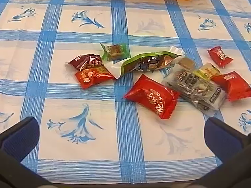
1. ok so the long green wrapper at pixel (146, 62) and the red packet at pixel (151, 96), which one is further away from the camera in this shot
long green wrapper
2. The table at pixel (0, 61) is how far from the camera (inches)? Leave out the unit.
14.0
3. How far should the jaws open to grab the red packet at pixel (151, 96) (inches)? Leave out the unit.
1.4
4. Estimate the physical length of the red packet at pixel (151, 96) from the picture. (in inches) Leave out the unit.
2.4
